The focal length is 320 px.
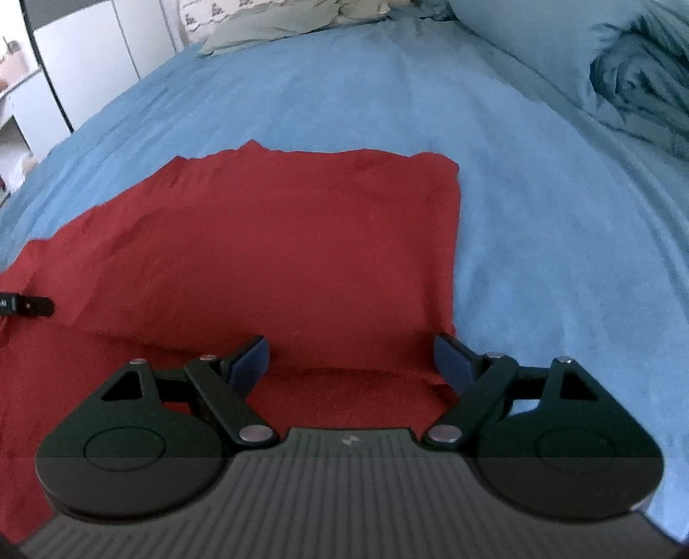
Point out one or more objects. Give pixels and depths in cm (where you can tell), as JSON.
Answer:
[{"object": "rumpled blue blanket", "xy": [637, 86]}, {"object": "blue bed cover", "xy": [538, 214], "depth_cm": 18.1}]

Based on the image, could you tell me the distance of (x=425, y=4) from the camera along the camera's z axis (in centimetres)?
74.6

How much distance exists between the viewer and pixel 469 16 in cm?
44.7

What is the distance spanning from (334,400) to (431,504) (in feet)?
0.31

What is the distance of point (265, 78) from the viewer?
0.47 metres

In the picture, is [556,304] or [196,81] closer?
[556,304]

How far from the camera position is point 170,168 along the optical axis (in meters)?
0.27

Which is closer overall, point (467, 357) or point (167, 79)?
point (467, 357)

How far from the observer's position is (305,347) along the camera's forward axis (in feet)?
0.46

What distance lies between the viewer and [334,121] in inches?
11.70

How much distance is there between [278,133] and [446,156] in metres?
0.17

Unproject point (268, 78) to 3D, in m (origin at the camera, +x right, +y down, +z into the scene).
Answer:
(-0.139, -0.340, 0.471)

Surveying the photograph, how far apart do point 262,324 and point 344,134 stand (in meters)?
0.20

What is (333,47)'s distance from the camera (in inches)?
22.51

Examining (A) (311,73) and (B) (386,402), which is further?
(A) (311,73)

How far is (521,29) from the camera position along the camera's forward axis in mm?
287

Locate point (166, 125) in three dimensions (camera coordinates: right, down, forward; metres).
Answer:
(-0.293, -0.238, 0.415)
